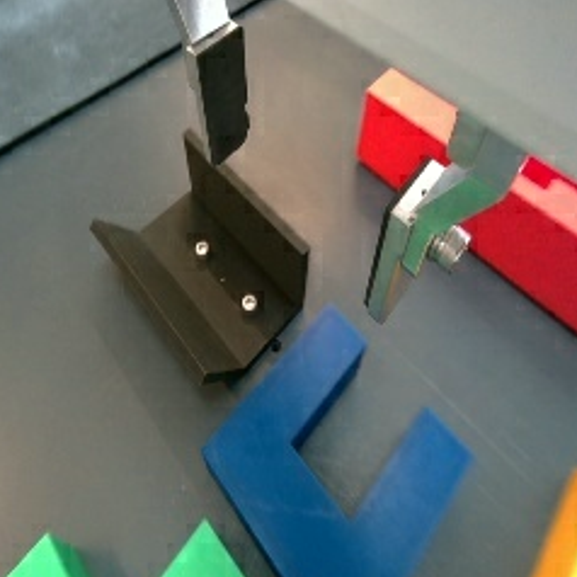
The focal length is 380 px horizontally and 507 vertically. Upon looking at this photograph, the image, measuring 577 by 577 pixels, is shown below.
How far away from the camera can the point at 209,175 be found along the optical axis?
0.874 ft

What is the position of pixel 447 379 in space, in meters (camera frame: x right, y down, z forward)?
(0.103, 0.044, 0.248)

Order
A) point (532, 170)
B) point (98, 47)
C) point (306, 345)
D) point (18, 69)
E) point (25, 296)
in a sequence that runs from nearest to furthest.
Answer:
point (306, 345) → point (25, 296) → point (532, 170) → point (18, 69) → point (98, 47)

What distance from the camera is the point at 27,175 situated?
314mm

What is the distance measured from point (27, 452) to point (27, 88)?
0.248 metres

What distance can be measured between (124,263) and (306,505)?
0.496 feet

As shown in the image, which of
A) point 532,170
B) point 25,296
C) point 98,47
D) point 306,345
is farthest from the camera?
point 98,47

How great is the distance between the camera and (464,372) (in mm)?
250

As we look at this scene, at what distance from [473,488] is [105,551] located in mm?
205

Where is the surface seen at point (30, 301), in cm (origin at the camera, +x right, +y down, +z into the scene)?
(-18.3, 0.7, 26.0)

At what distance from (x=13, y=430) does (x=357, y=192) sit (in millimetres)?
275

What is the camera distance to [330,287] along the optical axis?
27.6 centimetres

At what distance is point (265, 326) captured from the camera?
251mm

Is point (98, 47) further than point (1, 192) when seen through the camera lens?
Yes

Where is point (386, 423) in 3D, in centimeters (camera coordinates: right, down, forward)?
(6.0, 6.2, 23.3)

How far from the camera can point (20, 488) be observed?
206 millimetres

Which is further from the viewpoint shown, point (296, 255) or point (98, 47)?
point (98, 47)

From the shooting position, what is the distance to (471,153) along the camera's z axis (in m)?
0.091

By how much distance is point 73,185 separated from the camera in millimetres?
311

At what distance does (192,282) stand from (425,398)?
0.165m

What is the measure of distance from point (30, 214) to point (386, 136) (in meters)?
0.289

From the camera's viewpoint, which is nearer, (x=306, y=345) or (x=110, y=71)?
(x=306, y=345)

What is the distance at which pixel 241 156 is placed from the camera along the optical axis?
13.20 inches
